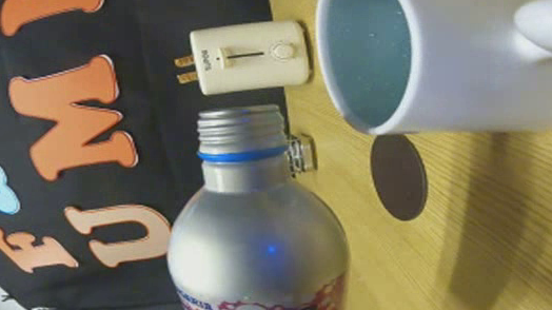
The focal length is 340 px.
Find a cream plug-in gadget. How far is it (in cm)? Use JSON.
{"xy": [248, 56], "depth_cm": 42.9}
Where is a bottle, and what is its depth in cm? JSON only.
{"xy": [257, 268], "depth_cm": 10.3}
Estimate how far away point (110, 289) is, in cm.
123.9
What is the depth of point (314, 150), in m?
0.568
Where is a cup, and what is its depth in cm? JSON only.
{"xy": [455, 52], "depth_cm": 8.0}
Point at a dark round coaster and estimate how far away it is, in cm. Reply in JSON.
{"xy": [398, 176], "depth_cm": 30.0}
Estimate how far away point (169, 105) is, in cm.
81.8
